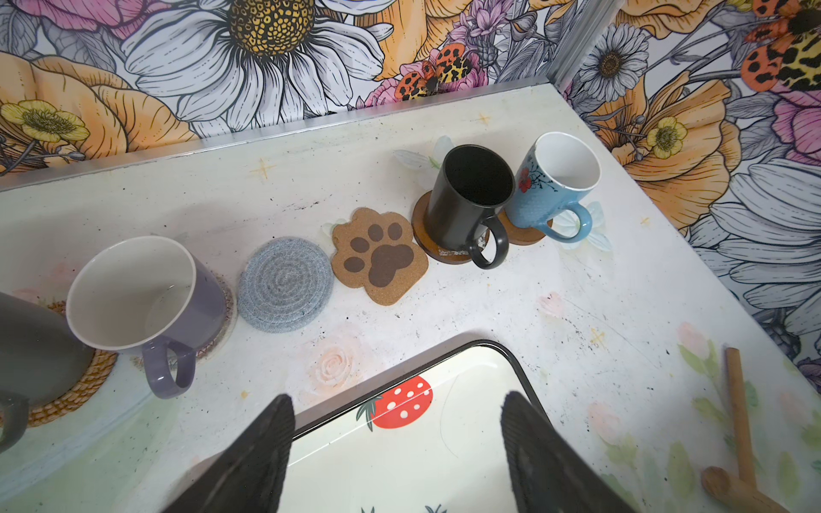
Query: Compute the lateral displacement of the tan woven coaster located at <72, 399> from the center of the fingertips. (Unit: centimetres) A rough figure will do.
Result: It comes to 30 centimetres to the left.
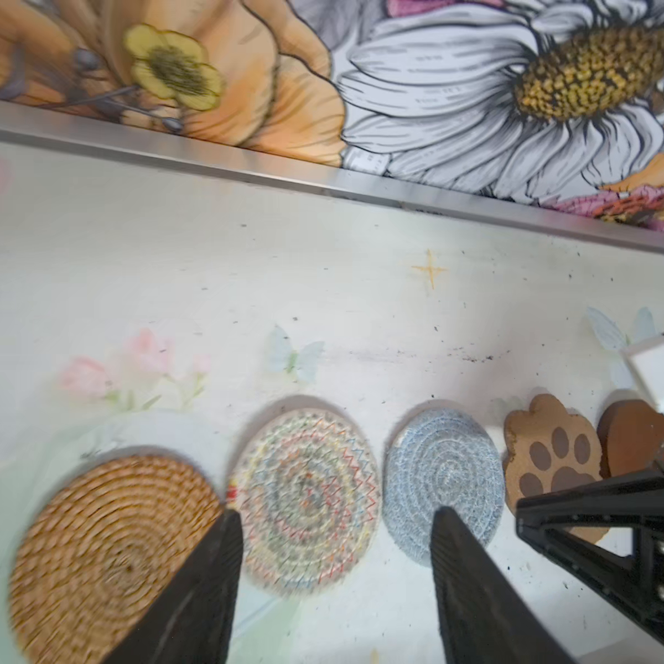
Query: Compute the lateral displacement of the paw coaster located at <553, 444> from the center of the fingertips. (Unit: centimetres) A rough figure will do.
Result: It comes to 19 centimetres to the right.
